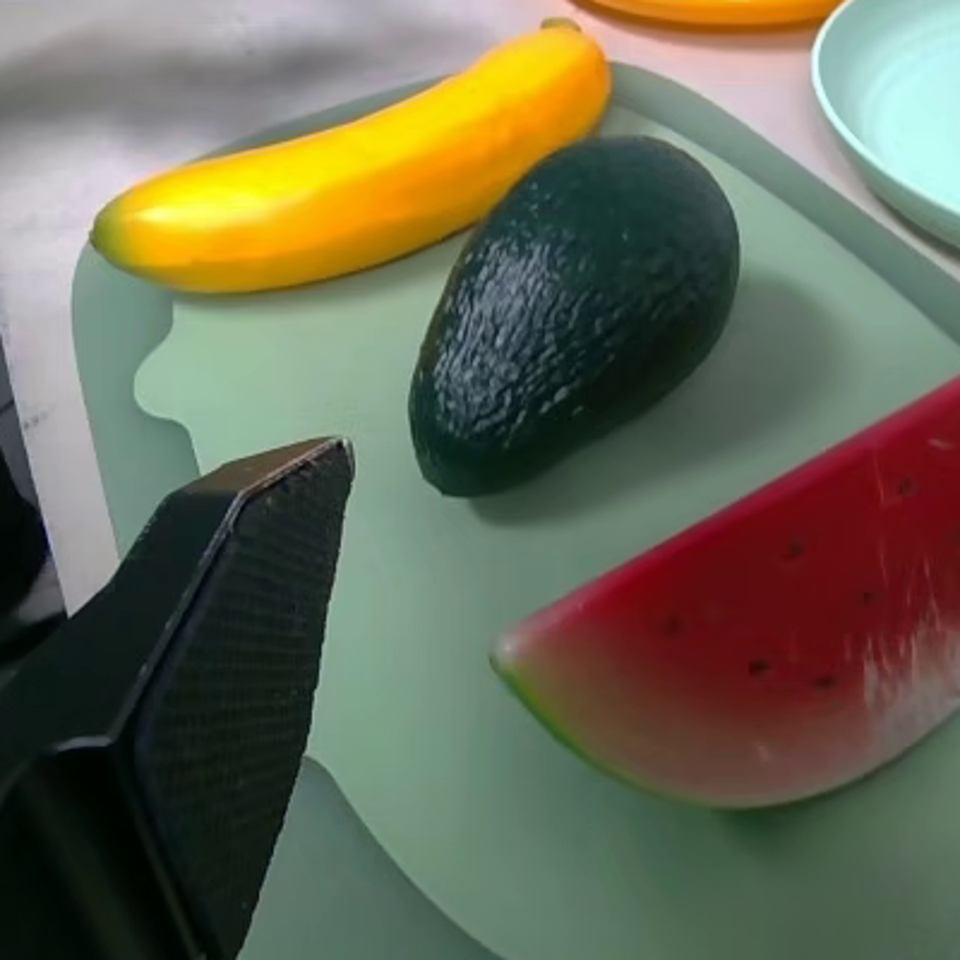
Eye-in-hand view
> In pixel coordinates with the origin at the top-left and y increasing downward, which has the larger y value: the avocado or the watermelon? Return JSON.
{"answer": "the watermelon"}
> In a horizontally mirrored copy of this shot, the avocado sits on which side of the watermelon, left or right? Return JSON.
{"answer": "right"}
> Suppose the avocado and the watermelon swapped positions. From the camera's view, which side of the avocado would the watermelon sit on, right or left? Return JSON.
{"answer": "left"}
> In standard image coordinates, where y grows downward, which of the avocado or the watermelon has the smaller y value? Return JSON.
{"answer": "the avocado"}
